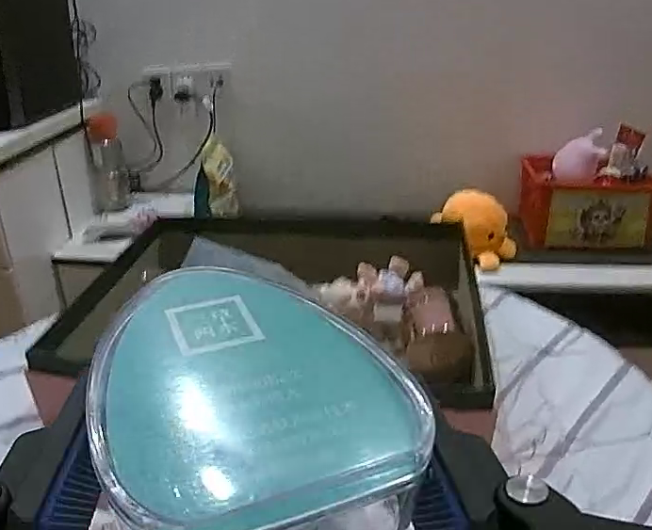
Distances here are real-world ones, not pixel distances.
Find the distance between pixel (x=308, y=62) and pixel (x=117, y=404). Use a full sentence.
Answer:
Taking depth into account, pixel (x=308, y=62) and pixel (x=117, y=404) are 1.37 meters apart.
Measure the straight-line distance from pixel (x=299, y=57) to pixel (x=632, y=356). Tell me briefly.
Answer:
distance from pixel (x=299, y=57) to pixel (x=632, y=356) is roughly 1.03 meters
What is the depth value of pixel (x=211, y=132)? Use a full sentence.
Answer:
From the look of it, pixel (x=211, y=132) is 1.45 meters from the camera.
Tell me: pixel (x=308, y=62) or pixel (x=117, y=404), which is nearer the camera? Use a full sentence.
Answer:
Measured from the camera, the closer of pixel (x=308, y=62) and pixel (x=117, y=404) is pixel (x=117, y=404).
how far apart pixel (x=389, y=197) and pixel (x=176, y=138)
Tell me briefly.
Answer:
Between pixel (x=389, y=197) and pixel (x=176, y=138), the distance is 0.57 meters.
How far off is pixel (x=632, y=356) from whoever took this picture? Tell me briefly.
Answer:
Pixel (x=632, y=356) sits 1.12 meters from the camera.
